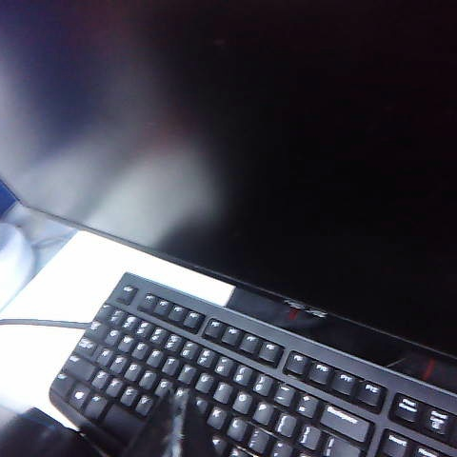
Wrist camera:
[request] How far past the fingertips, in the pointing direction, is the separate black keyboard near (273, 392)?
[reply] 16.2 cm
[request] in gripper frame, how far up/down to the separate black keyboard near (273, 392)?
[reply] Down by 20.9 cm
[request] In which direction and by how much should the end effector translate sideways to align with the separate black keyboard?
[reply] Right by 4.9 cm
